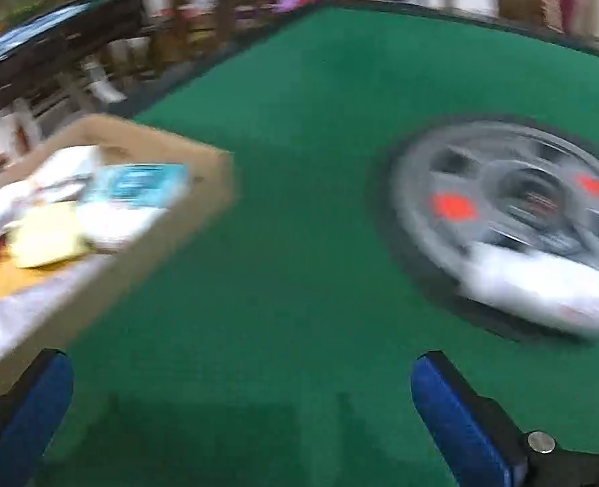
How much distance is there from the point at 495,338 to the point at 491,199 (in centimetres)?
10.7

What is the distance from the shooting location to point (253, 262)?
244mm

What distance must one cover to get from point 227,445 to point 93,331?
0.360ft

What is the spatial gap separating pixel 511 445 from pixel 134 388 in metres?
0.178

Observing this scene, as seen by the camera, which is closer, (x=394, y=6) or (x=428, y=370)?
(x=428, y=370)

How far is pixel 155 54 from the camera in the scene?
7.598 feet

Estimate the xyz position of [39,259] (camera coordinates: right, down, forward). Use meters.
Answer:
(-0.162, 0.011, 0.220)

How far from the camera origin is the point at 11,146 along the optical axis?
1.879 metres

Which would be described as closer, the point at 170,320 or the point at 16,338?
the point at 16,338

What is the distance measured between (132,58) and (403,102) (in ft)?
8.243

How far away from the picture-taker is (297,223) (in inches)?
10.43

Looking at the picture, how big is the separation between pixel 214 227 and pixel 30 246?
0.124 metres

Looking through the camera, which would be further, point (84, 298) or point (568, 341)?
point (84, 298)

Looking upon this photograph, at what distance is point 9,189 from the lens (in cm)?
29.9

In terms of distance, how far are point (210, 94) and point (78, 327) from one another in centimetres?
31.1

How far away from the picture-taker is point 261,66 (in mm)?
472

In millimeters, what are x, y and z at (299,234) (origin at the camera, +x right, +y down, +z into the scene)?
(0, -6, 257)

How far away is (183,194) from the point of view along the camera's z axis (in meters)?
0.238

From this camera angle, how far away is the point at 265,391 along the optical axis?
7.27 inches

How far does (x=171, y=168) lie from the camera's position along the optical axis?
0.927 feet

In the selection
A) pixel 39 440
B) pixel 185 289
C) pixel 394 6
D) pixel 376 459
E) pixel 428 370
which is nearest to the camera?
pixel 39 440

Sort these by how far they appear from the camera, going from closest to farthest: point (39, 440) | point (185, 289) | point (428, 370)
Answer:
point (39, 440) → point (428, 370) → point (185, 289)

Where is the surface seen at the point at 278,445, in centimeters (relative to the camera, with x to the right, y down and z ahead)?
(-0.7, 8.9, 16.5)
